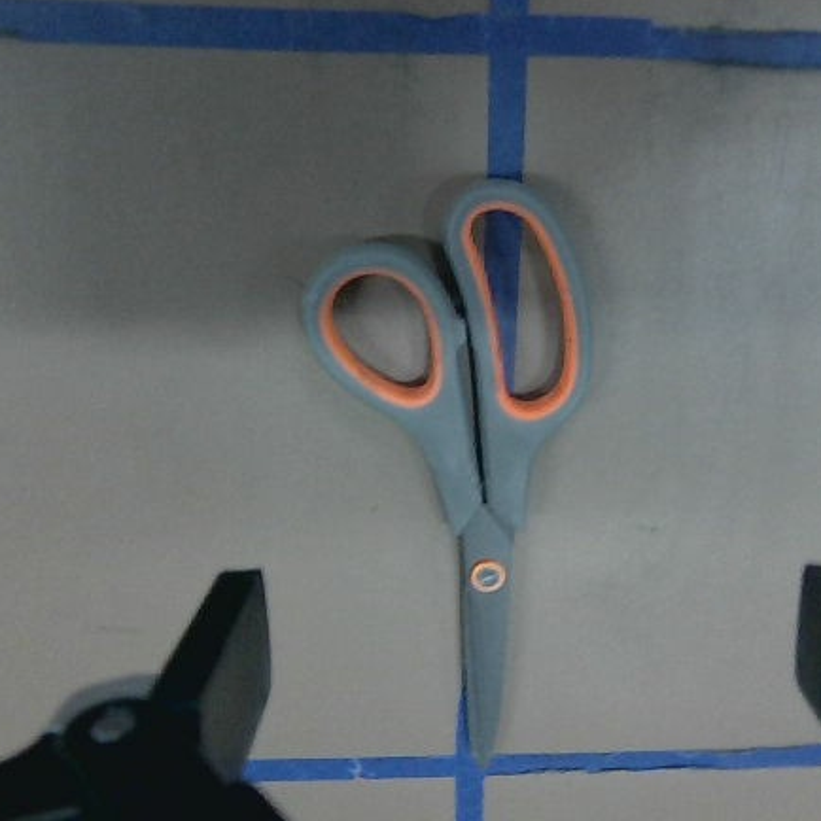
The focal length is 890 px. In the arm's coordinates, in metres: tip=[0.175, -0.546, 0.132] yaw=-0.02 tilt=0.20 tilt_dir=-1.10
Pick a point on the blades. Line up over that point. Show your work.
Blades: pixel (483, 649)
Going straight down, the gripper lands at: (480, 359)
Error right in the picture ≈ 0.000 m
Error up in the picture ≈ -0.108 m
Picture right, in the arm's axes = (cos(yaw), sin(yaw)) = (cos(-0.02), sin(-0.02)) = (1.000, -0.020)
Picture up, in the arm's axes = (-sin(yaw), cos(yaw)) = (0.020, 1.000)
Move = error right · picture right + error up · picture up = 0.000 · (1.000, -0.020) + (-0.108) · (0.020, 1.000) = (-0.002, -0.108) m
Target = tip + move = (0.175, -0.546) + (-0.002, -0.108) = (0.173, -0.654) m
Length of the move = √((-0.002)² + (-0.108)²) = 0.108 m
Already lined up (within 0.02 m)? 0.108 ≥ 0.02, so no
